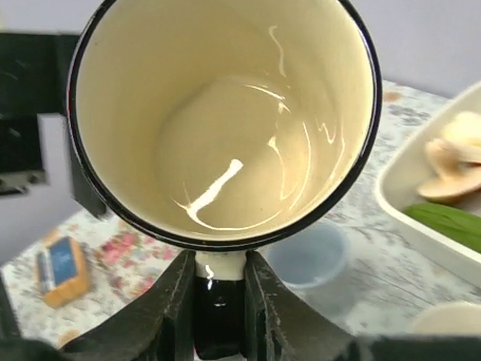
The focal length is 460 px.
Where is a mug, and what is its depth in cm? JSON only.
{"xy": [223, 102], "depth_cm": 16.8}
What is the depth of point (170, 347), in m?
0.080
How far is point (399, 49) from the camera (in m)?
0.713
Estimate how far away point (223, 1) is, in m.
0.146
